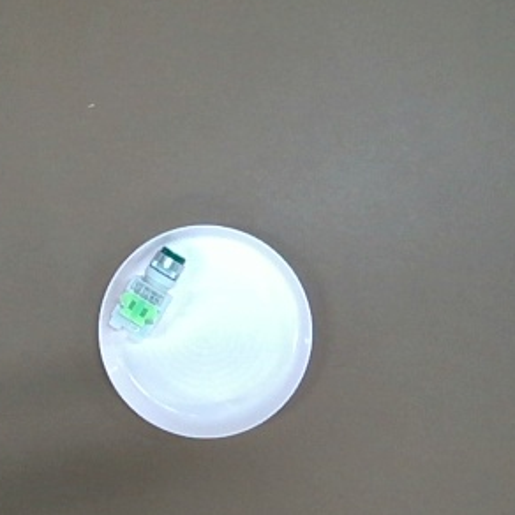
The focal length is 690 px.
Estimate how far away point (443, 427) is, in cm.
59.9
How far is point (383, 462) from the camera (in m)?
0.60
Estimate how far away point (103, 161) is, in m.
0.60
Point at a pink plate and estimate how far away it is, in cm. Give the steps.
Position in the image: (226, 353)
Edge pixels: (99, 332), (313, 332)
Size in pixels = 313 - 99 = 214 px
True size: about 18.5 cm
Depth = focal length * true size / size in pixels = 690 * 18.5 / 214 = 59.6 cm
